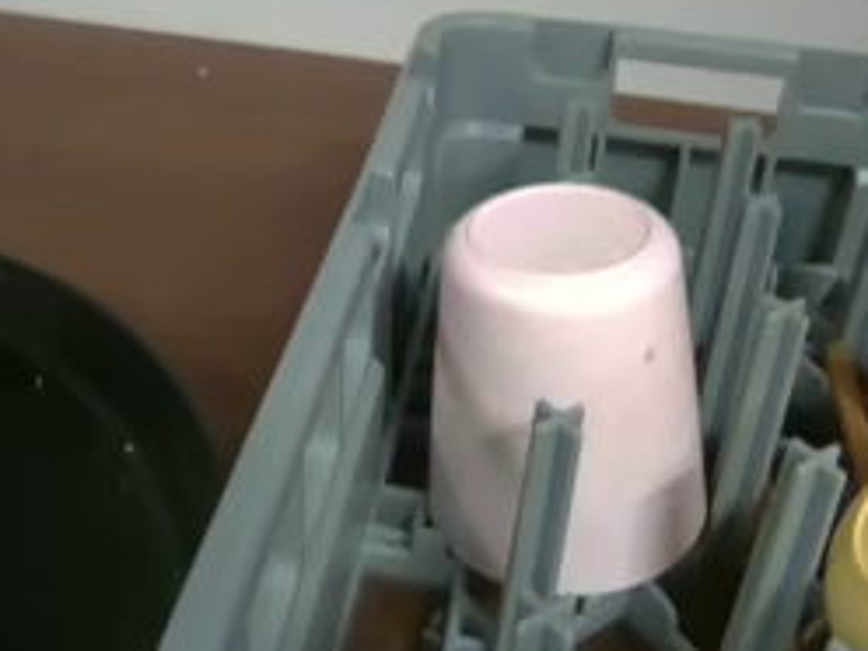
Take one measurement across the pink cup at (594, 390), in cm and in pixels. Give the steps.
True size ≈ 6.5 cm
Endpoints: (435, 390), (694, 390)
Size in the image = 694 − 435 = 259 px
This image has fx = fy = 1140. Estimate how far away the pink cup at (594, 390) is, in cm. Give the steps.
Depth = focal length × true size ÷ size in the image = 1140 × 6.5 ÷ 259 = 28.6 cm
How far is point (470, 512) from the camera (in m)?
0.291
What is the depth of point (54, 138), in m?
0.547
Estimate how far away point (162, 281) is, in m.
0.445
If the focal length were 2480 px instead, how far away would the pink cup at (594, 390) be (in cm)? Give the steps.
Depth = focal length × true size ÷ size in the image = 2480 × 6.5 ÷ 259 = 62.2 cm
